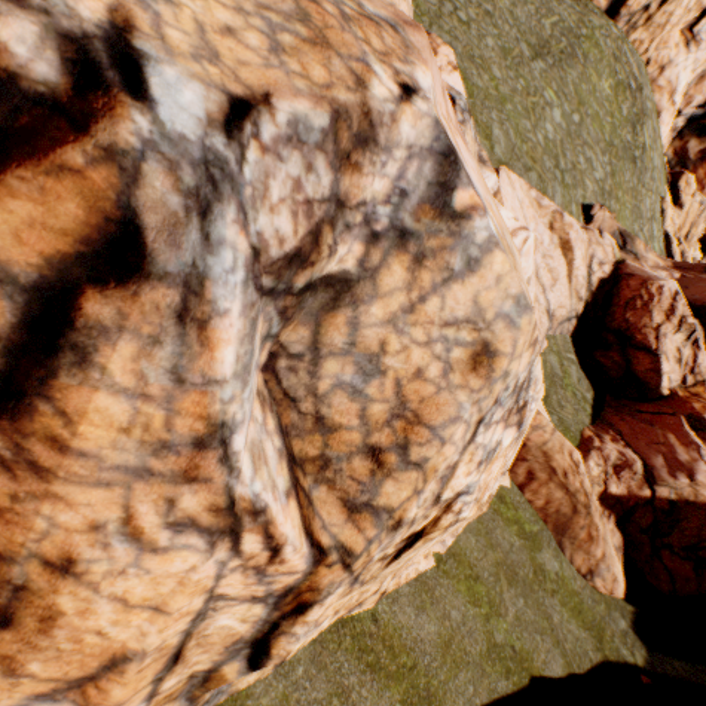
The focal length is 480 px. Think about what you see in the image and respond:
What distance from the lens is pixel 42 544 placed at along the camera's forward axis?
12.6ft

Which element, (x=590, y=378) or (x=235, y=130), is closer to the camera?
(x=235, y=130)

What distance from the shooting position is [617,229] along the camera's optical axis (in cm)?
2790

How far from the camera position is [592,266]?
22.6m

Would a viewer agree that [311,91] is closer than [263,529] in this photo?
Yes

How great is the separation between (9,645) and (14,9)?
197 inches

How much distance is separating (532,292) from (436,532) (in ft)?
47.6

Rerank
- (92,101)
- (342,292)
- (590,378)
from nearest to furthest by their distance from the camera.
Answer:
(92,101)
(342,292)
(590,378)

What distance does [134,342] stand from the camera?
3419 mm

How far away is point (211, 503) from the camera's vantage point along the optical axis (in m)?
4.21

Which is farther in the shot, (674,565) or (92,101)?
(674,565)

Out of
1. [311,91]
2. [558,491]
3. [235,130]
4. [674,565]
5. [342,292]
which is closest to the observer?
[235,130]

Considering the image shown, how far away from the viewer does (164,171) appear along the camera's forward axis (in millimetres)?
3389

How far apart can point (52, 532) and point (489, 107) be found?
23.5 meters

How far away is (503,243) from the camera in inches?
244

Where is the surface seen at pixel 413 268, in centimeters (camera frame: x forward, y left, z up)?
(543, -69, 92)

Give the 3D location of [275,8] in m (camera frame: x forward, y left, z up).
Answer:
(4.45, 0.68, 3.00)

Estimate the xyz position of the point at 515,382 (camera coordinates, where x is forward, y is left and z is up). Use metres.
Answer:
(6.39, -2.19, -0.43)

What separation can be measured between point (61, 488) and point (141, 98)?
295 cm

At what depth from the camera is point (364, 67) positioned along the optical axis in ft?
15.5

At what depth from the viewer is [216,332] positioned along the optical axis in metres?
3.77

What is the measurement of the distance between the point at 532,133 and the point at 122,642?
26352 millimetres

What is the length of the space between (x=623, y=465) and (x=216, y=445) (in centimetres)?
1810
